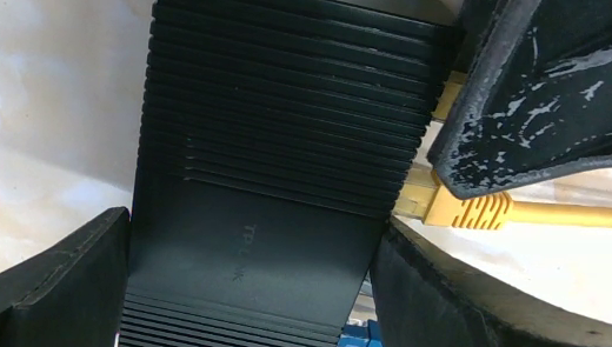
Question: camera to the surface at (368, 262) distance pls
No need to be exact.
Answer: 14 cm

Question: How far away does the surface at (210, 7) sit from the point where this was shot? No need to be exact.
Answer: 10 cm

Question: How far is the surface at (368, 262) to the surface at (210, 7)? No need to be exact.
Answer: 8 cm

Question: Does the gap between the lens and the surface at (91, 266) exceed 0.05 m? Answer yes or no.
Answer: yes

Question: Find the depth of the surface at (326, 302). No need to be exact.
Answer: 14 cm

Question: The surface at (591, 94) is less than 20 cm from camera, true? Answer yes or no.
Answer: yes

